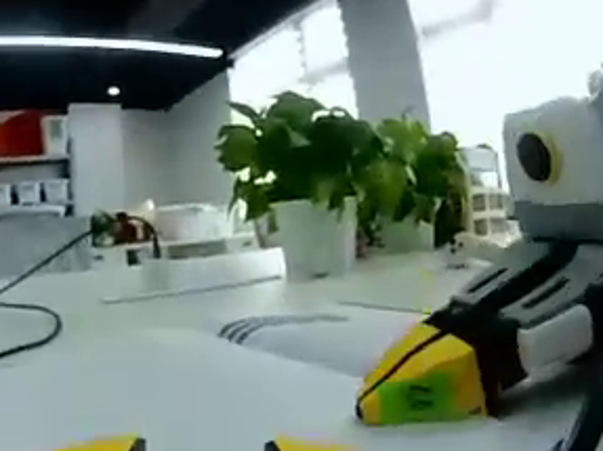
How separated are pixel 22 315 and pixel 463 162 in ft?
3.323

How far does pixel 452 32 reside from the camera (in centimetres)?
261.9

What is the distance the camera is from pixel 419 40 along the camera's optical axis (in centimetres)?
274.6

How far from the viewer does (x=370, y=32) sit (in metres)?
3.015

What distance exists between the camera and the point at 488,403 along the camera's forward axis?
0.158m

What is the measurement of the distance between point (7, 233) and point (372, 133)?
114.3 cm

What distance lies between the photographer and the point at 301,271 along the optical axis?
0.755m

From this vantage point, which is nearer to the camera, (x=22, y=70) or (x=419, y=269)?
(x=419, y=269)

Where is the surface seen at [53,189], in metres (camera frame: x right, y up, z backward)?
(-2.751, 0.425, -4.416)

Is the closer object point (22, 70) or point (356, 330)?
point (356, 330)

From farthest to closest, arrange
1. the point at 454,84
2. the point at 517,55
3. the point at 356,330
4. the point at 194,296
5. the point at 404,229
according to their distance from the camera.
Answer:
1. the point at 454,84
2. the point at 517,55
3. the point at 404,229
4. the point at 194,296
5. the point at 356,330

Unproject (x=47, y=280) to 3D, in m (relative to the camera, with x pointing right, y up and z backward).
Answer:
(-0.566, -0.123, -0.875)

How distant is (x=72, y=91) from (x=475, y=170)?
4837 mm

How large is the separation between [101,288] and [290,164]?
38.9cm

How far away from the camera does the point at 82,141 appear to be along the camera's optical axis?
4.659m

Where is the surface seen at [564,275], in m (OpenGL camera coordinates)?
(0.117, -0.020, -0.170)

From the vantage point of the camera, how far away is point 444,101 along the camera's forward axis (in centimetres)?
274.3

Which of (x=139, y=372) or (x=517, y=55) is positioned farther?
(x=517, y=55)

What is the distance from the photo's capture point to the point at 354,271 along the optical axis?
30.11 inches

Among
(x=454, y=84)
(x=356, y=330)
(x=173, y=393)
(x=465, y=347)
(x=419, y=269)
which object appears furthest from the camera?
(x=454, y=84)

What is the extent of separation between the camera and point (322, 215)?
2.425 feet

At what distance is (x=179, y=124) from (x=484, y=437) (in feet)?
18.513

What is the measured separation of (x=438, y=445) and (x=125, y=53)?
4.909 m
